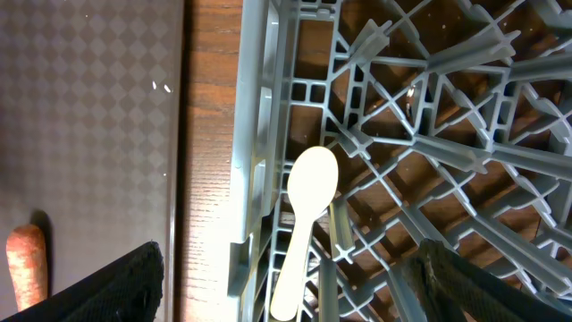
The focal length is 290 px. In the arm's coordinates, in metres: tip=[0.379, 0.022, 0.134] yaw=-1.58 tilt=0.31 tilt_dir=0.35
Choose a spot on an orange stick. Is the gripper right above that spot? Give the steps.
Orange stick: pixel (27, 241)
Where the gripper would land: (301, 189)
Gap right in the image ≈ -0.244 m
Gap up in the image ≈ -0.062 m
Image right, in the arm's axes = (cos(yaw), sin(yaw)) = (cos(-1.58), sin(-1.58)) = (-0.009, -1.000)
Image up, in the arm's axes = (-sin(yaw), cos(yaw)) = (1.000, -0.009)
Move = gap right × image right + gap up × image up = -0.244 × (-0.009, -1.000) + (-0.062) × (1.000, -0.009) = (-0.060, 0.245) m
Target = tip + move = (0.379, 0.022) + (-0.060, 0.245) = (0.319, 0.267) m
Distance to move = √((-0.060)² + 0.245²) = 0.252 m
Lined up (within 0.02 m)? 0.252 ≥ 0.02, so no
